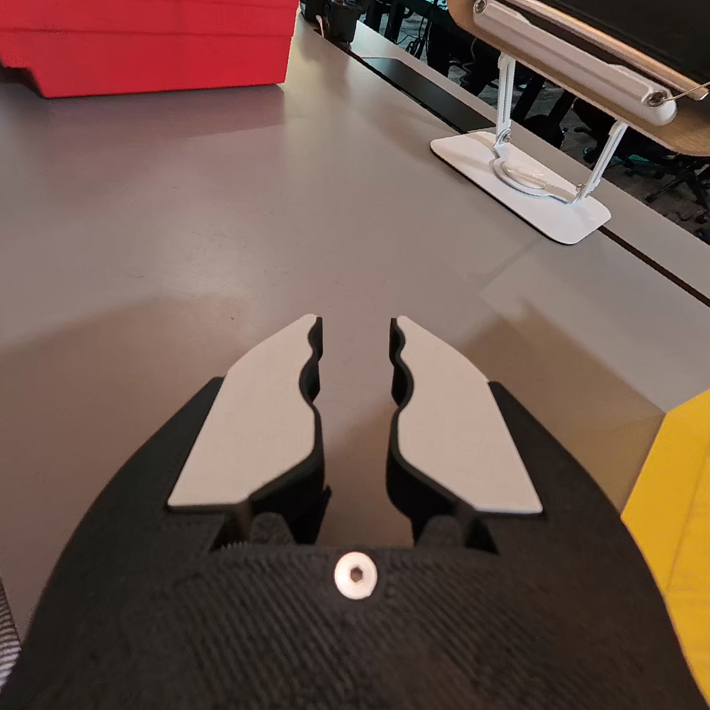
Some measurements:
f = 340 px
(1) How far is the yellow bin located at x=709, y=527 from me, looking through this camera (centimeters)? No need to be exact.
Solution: ~14 centimetres.
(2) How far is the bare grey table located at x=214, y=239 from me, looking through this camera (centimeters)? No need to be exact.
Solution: ~26 centimetres.
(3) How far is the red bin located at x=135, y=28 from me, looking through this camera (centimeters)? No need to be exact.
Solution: ~29 centimetres.
